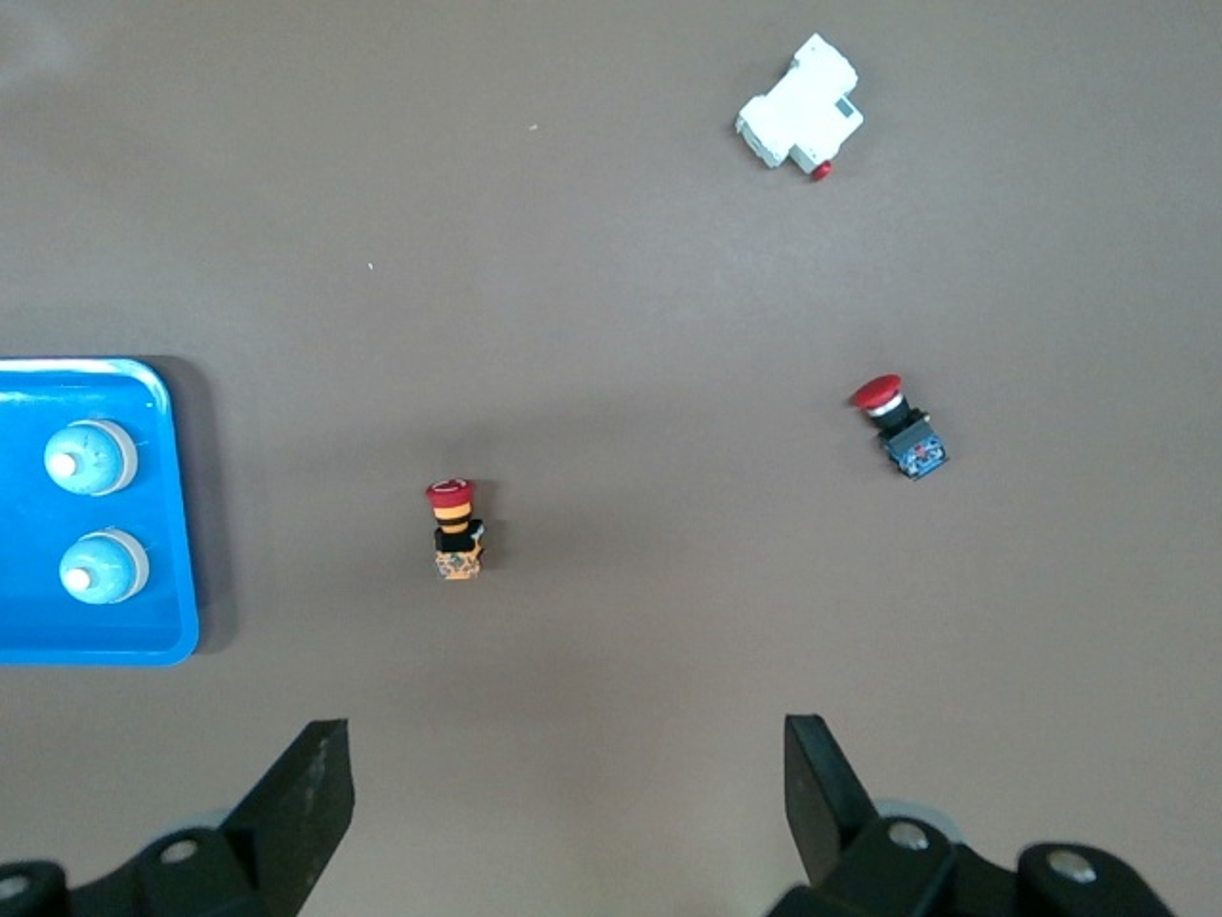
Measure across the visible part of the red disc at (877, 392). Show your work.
Real size ≈ 3.6 cm
Edge pixels: (855, 404), (899, 381)
Size in the image = √((899 − 855)² + (404 − 381)²) = 50 px
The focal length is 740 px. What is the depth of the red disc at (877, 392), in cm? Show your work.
Distance = focal length × real size ÷ size in the image = 740 × 3.6 ÷ 50 = 53.3 cm
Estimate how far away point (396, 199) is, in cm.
57.5
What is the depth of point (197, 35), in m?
0.560
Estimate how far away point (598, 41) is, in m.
0.545
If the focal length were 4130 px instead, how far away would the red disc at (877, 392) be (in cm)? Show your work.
Distance = focal length × real size ÷ size in the image = 4130 × 3.6 ÷ 50 = 297.4 cm
